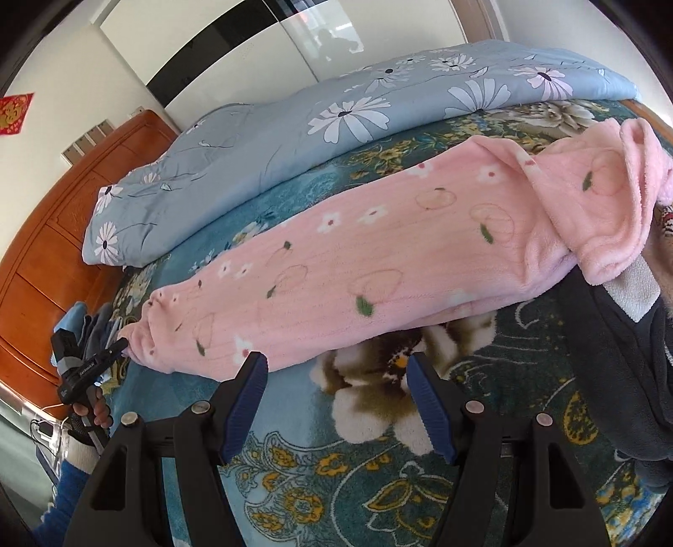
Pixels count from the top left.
Q1. Give me the depth of the spot at <439, 150>. Round it.
A1. 0.34m

Q2. Which sits closer to the camera, the spot at <493, 322> or the spot at <526, 233>, in this frame?
A2. The spot at <526, 233>

Q3. please estimate depth for the spot at <507, 315>
Round it.
A3. 0.17m

Q4. Q: distance between the spot at <439, 150> and the spot at <507, 315>? Round it.
A4. 0.29m

